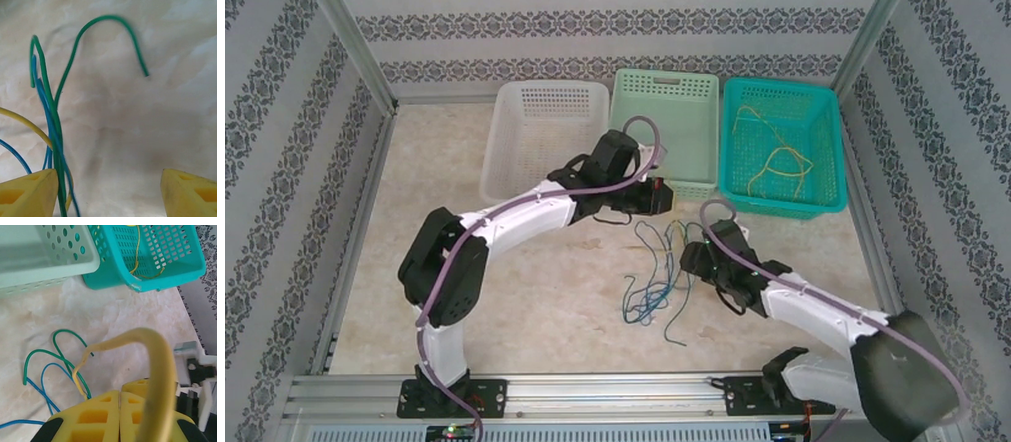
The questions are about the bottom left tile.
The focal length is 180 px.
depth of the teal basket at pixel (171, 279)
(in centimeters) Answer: 25 centimeters
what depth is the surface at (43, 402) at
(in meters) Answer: 0.21 meters
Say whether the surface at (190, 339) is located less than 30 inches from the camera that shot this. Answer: yes
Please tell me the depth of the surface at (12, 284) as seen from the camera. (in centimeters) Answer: 14 centimeters
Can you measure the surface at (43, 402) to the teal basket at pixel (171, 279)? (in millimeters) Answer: 232 millimeters
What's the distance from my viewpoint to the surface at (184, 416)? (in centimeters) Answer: 6 centimeters
